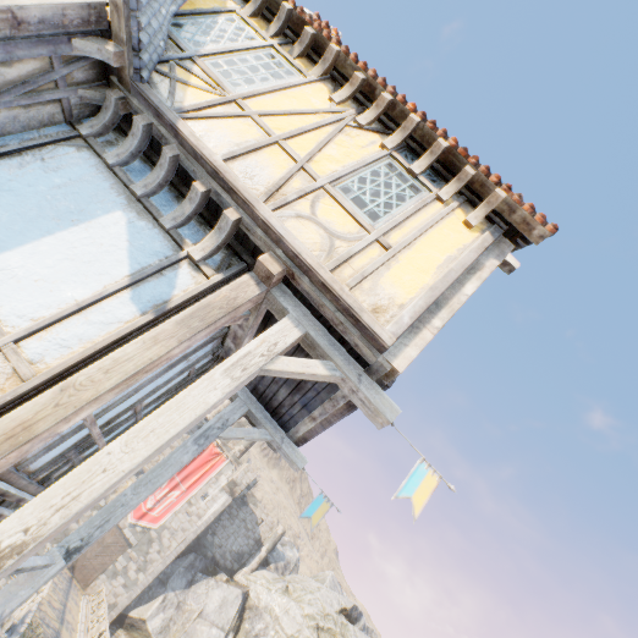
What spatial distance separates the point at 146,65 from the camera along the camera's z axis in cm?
421

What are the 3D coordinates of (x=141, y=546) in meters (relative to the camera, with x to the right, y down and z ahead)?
(-14.11, 18.00, 31.20)

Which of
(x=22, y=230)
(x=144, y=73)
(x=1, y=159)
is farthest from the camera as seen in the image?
(x=144, y=73)

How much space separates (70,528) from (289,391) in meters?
33.6

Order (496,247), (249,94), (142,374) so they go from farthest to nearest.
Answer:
(496,247)
(249,94)
(142,374)

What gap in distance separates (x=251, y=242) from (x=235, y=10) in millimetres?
4151

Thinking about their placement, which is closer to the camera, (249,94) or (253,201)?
(253,201)

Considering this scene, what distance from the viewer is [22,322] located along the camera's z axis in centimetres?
320

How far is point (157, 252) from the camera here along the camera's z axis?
397cm

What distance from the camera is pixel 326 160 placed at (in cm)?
475

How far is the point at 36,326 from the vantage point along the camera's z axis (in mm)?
3183

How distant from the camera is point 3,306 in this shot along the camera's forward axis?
10.5ft

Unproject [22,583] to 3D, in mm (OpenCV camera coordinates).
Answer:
(-3279, 2918, 4321)

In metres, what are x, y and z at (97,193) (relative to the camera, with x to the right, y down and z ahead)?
(-2.37, -1.34, 4.04)

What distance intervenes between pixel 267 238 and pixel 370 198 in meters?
1.51

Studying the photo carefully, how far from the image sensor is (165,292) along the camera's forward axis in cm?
380

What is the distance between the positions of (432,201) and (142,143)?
360cm

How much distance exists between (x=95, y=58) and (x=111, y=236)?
1.93m

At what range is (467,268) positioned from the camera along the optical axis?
4.67 metres

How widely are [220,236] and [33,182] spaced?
6.44ft

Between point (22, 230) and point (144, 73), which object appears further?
point (144, 73)

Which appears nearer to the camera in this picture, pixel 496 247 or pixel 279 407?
pixel 496 247

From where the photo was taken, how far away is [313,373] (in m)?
3.81
